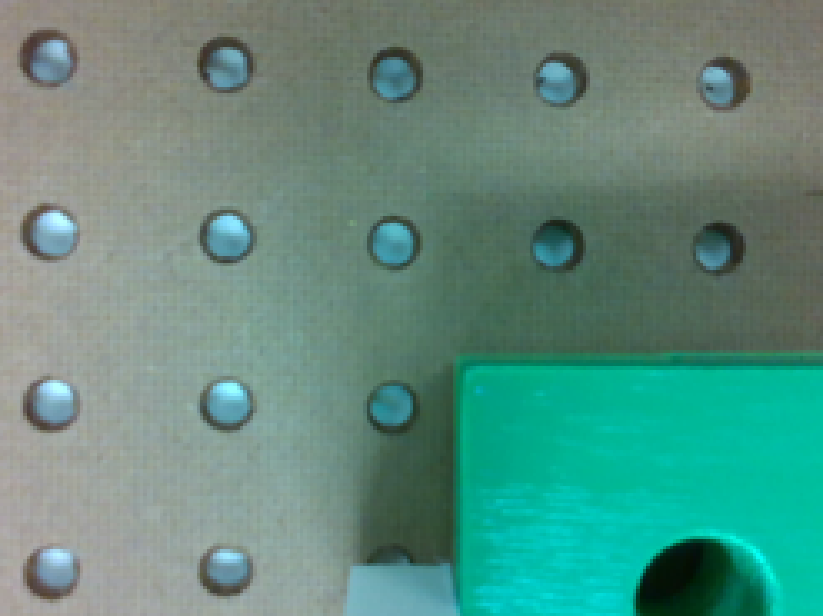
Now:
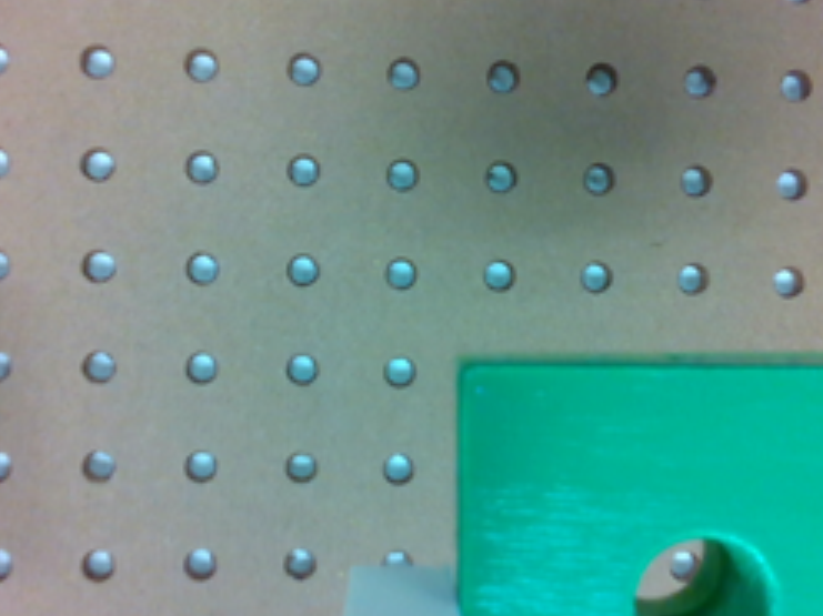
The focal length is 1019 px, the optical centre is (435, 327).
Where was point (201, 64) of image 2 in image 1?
out of view
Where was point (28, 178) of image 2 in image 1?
out of view
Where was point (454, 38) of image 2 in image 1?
out of view
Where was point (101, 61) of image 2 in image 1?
out of view
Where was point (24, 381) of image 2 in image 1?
out of view
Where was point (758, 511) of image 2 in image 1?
moved
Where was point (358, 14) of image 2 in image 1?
out of view
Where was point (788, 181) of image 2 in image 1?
out of view
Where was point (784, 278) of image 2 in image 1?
out of view
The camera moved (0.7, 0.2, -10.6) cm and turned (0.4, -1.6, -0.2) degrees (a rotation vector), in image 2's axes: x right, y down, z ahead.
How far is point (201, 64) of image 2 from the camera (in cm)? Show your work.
Same point in image 1: out of view, so can't triangulate
Estimated depth ~ 25.8 cm
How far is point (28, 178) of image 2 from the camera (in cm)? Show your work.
Same point in image 1: out of view, so can't triangulate
Estimated depth ~ 25.5 cm
